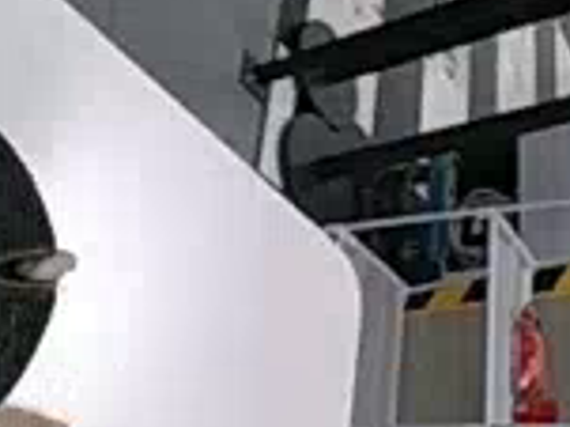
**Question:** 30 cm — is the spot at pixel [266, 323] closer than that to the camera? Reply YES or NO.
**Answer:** NO.

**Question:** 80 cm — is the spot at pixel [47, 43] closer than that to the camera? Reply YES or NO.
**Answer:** YES.

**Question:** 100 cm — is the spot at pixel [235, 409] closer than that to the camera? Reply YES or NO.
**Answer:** YES.

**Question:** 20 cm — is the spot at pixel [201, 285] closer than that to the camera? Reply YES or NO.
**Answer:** NO.

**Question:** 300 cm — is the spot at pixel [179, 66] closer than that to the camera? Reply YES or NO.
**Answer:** YES.

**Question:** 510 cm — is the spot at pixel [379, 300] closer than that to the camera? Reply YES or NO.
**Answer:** YES.

